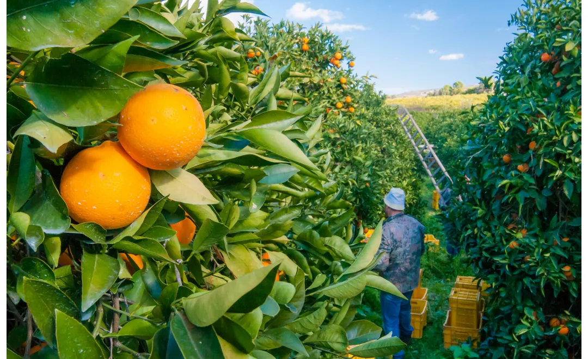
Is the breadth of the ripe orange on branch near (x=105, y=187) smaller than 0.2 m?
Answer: yes
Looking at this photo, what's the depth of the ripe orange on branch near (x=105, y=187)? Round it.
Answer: The ripe orange on branch near (x=105, y=187) is at a depth of 0.61 m.
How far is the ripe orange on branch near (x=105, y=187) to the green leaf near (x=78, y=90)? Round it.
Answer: The distance of the ripe orange on branch near (x=105, y=187) from the green leaf near (x=78, y=90) is about 0.09 m.
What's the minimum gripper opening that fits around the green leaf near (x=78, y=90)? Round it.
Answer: A gripper closing on the green leaf near (x=78, y=90) needs an opening of about 0.06 m.
